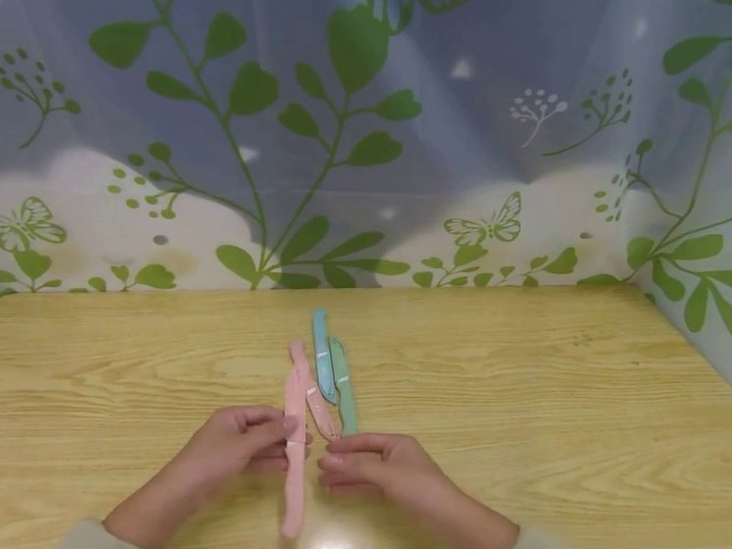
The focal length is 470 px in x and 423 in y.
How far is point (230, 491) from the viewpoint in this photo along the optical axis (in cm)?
46.9

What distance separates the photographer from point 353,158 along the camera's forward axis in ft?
1.768

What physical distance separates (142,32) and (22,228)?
344mm

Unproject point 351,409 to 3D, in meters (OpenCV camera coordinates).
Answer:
(-0.018, 0.176, 0.553)

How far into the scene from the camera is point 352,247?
65.7 centimetres

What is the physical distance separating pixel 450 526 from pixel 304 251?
40.6 centimetres

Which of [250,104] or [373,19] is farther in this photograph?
[250,104]

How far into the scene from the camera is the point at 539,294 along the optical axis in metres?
0.775

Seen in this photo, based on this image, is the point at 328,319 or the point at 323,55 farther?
the point at 328,319

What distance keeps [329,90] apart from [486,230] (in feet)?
0.985

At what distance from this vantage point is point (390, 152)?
53.3 centimetres

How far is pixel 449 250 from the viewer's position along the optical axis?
27.05 inches

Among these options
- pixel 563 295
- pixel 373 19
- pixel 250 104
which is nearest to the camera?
pixel 373 19

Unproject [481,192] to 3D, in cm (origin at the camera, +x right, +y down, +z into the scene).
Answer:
(14.5, -11.6, 60.9)

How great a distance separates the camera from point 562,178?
0.634 m

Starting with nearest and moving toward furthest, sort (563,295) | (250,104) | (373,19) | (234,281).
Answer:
(373,19) → (250,104) → (234,281) → (563,295)

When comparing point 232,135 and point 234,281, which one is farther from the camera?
point 234,281

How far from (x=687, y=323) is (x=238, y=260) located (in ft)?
2.158

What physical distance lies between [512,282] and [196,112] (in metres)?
0.542

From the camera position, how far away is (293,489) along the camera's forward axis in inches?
16.51

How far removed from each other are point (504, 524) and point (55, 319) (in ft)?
1.987

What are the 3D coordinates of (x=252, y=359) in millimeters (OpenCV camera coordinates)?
(-148, 123, 609)

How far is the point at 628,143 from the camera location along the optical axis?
58.1 cm
